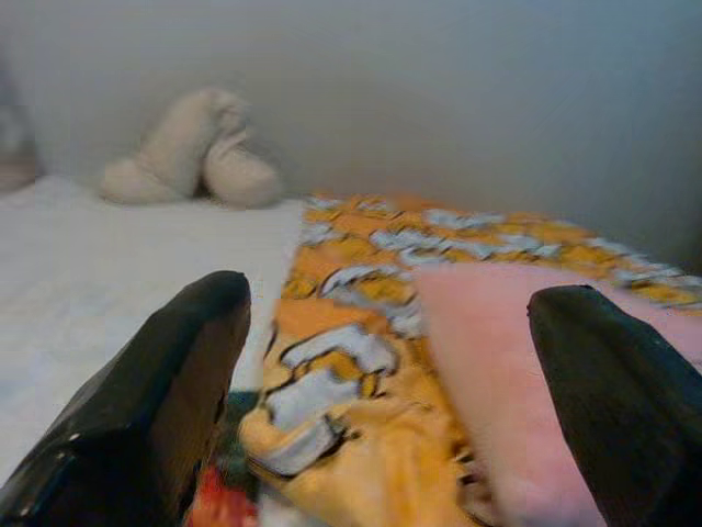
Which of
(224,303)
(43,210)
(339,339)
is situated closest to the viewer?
(224,303)

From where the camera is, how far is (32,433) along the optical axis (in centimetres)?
36.7

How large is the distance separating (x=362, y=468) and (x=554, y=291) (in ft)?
0.834

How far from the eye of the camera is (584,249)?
40.55 inches

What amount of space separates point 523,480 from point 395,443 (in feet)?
0.454

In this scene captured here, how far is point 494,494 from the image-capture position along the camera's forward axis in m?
0.228

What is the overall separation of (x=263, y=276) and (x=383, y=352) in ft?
0.958

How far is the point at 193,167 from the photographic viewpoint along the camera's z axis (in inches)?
45.82

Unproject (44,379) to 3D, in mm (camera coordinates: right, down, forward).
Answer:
(-302, 113, 436)

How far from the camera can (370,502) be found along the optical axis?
0.942 feet

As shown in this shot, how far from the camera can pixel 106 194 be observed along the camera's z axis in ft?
3.609

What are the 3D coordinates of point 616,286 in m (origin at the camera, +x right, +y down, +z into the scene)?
(0.475, 0.042, 0.815)

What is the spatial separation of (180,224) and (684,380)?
1000mm

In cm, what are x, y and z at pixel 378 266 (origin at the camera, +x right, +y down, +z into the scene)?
(4.2, 0.6, 80.5)

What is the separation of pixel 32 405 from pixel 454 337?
37.9 cm

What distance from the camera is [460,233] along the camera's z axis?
3.573ft

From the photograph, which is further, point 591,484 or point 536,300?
point 536,300

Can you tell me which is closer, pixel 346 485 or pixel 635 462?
pixel 635 462

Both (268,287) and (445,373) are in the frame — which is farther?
(268,287)

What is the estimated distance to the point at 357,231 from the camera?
101.3cm

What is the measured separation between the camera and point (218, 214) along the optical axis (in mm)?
1073

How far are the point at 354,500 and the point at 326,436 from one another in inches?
2.15

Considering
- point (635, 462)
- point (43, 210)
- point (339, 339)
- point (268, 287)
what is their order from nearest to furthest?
point (635, 462), point (339, 339), point (268, 287), point (43, 210)
